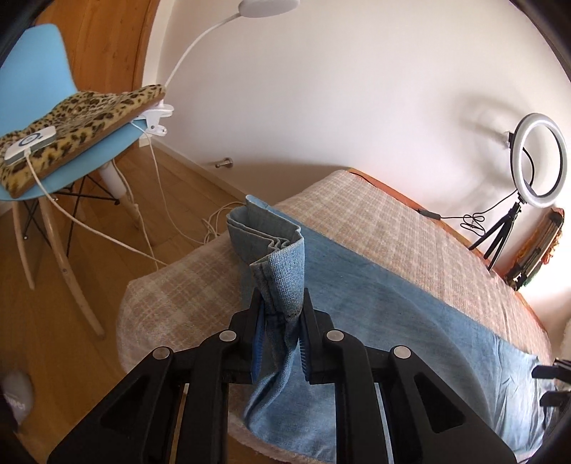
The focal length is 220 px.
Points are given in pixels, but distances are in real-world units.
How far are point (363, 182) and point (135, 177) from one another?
0.991m

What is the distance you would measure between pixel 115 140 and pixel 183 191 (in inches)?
23.85

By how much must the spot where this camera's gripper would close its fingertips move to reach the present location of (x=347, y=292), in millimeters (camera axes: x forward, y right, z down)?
(89, 68, 23)

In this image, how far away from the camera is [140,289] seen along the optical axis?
178 mm

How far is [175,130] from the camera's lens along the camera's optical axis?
976 mm

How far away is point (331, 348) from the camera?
72 mm

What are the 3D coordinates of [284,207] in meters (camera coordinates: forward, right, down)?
(0.333, 0.003, -0.046)

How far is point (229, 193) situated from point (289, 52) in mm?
623

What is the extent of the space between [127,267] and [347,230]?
1.983 ft

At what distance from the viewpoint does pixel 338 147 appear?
61.2 cm

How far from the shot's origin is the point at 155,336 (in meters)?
0.150

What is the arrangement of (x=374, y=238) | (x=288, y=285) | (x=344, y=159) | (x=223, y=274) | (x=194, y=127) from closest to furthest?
(x=288, y=285), (x=223, y=274), (x=374, y=238), (x=344, y=159), (x=194, y=127)

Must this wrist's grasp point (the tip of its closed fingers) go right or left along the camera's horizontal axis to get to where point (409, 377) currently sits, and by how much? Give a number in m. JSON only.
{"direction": "right", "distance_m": 0.041}

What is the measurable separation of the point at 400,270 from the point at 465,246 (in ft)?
1.198

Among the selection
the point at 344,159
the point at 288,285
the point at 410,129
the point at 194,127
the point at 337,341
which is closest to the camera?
the point at 337,341

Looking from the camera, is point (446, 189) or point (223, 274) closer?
point (223, 274)

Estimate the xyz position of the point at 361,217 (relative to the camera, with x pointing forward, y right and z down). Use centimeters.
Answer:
(36.4, 13.7, -3.5)

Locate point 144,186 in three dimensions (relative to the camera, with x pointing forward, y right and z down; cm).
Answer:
(83.9, -61.9, -23.0)

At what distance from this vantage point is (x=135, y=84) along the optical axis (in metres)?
0.795

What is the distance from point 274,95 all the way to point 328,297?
0.686 metres

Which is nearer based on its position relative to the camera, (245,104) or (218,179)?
(245,104)

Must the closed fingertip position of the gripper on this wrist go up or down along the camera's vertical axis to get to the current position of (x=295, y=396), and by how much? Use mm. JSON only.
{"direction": "down", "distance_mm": 82}

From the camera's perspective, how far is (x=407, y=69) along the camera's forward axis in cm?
38.8

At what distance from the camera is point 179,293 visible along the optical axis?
0.606ft

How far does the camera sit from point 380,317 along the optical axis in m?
0.206

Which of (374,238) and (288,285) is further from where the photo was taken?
(374,238)

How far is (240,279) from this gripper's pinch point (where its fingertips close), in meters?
0.091
